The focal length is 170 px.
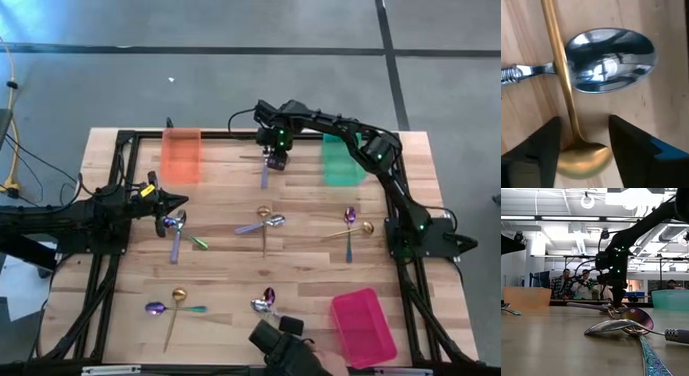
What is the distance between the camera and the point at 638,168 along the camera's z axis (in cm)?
7.2

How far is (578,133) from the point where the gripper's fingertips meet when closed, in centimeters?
0.9

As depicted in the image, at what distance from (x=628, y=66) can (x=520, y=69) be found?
62 mm

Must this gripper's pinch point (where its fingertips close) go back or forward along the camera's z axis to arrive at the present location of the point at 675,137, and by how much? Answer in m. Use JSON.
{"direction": "forward", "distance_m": 0.020}

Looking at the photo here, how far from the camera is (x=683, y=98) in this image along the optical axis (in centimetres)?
12.1

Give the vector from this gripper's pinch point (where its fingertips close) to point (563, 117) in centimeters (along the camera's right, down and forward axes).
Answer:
(-1.5, -0.3, 0.2)

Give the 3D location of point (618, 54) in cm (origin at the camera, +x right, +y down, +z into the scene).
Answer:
(1.2, -2.2, 9.6)

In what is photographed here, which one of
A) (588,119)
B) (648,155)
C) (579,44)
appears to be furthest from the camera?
(588,119)

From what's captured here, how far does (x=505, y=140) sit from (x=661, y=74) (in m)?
0.112

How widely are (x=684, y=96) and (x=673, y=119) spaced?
0.017 m

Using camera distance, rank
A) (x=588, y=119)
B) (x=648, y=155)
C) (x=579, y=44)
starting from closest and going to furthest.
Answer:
(x=648, y=155), (x=579, y=44), (x=588, y=119)

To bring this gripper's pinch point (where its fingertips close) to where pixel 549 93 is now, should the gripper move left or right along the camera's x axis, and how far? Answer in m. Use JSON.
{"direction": "left", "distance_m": 0.023}

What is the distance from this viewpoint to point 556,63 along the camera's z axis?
0.091m

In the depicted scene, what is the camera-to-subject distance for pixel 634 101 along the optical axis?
0.117 meters

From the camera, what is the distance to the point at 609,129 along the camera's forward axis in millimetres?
105

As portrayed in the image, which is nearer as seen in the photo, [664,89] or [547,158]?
[547,158]

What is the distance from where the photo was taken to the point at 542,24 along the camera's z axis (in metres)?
0.094

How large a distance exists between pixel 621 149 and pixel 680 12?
85 mm

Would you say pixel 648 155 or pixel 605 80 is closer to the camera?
pixel 648 155

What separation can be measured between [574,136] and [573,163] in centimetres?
1.7

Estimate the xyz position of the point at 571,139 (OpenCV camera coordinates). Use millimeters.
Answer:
(-16, 31, 113)

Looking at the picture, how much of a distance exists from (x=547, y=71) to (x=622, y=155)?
0.062 m

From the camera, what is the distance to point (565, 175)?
0.357 ft

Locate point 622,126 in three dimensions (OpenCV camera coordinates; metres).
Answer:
(0.014, 0.017, 0.090)

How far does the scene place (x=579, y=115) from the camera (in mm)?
113

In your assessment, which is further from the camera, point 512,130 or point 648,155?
point 512,130

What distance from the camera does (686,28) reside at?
0.355ft
